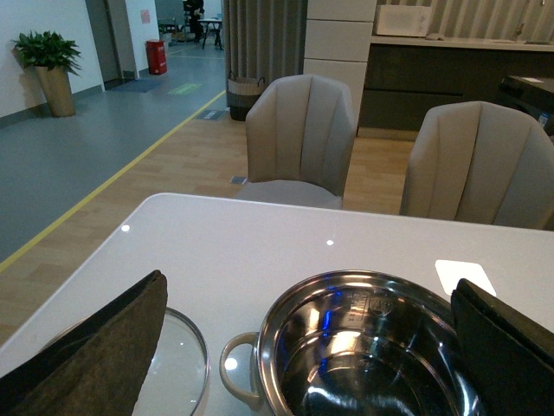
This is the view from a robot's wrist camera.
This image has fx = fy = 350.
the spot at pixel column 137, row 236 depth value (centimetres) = 73.6
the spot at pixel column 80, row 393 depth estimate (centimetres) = 6.4
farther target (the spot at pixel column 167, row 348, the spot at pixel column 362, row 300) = spot at pixel column 167, row 348
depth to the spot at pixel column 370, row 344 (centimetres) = 42.5
